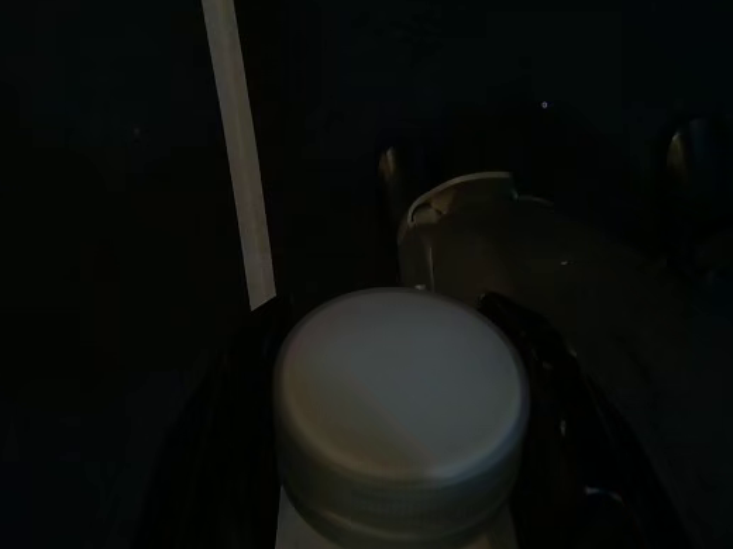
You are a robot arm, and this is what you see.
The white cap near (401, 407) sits 2.9 inches from the camera.
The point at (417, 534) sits 2.9 inches from the camera.
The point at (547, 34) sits 21.8 inches from the camera.
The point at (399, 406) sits 2.9 inches from the camera.
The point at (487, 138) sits 22.7 inches from the camera.
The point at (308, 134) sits 22.3 inches from the camera.
